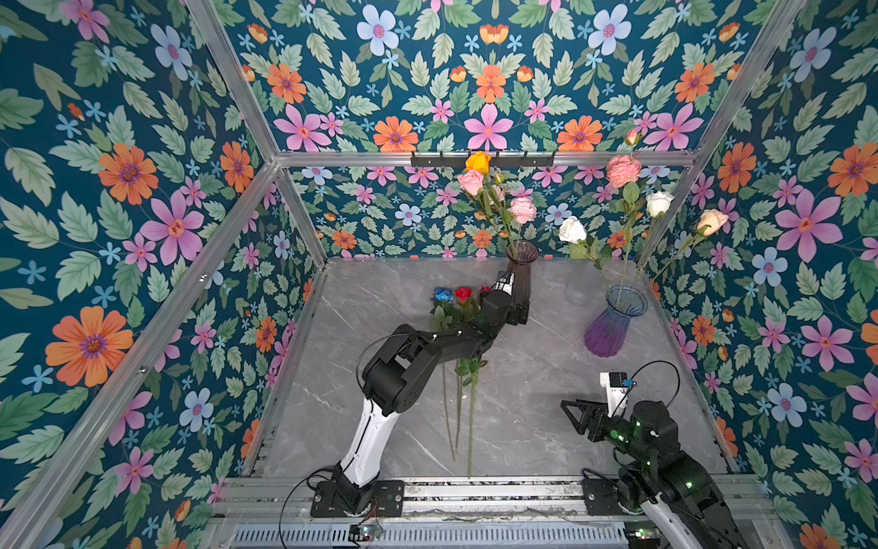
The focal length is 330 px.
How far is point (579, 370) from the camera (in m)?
0.959
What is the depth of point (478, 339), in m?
0.743
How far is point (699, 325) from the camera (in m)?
0.973
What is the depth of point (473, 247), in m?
1.219
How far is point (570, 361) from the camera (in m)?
0.971
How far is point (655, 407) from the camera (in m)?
0.603
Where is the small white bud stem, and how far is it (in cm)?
(658, 202), 74.7 cm
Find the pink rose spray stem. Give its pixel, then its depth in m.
(473, 183), 0.804 m
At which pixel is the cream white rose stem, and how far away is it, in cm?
(711, 220), 71.8 cm
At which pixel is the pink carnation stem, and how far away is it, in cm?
(625, 173), 75.8 cm
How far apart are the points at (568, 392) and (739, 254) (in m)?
0.549
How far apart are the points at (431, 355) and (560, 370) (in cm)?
52.7
